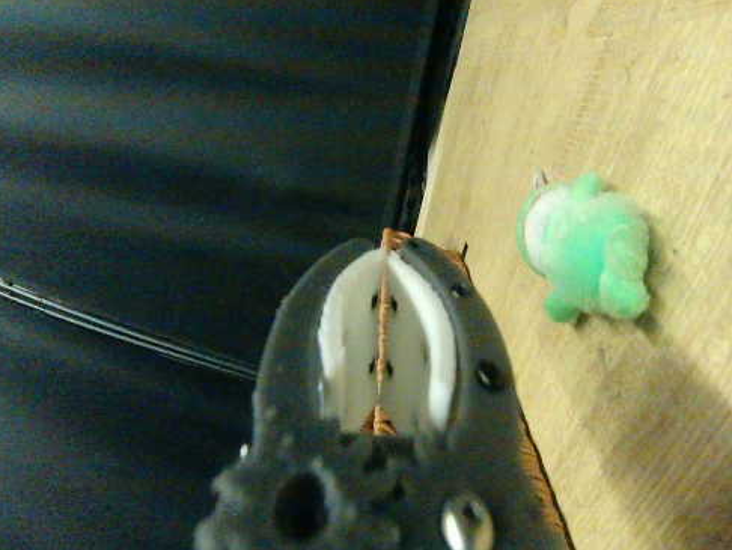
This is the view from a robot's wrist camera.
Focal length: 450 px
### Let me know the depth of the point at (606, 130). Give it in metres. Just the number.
0.179

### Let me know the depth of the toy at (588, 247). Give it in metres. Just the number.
0.132

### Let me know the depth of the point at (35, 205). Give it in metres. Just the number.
0.713

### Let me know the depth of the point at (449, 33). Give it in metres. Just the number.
0.753

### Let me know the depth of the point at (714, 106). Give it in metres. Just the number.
0.122

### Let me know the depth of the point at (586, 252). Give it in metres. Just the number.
0.132

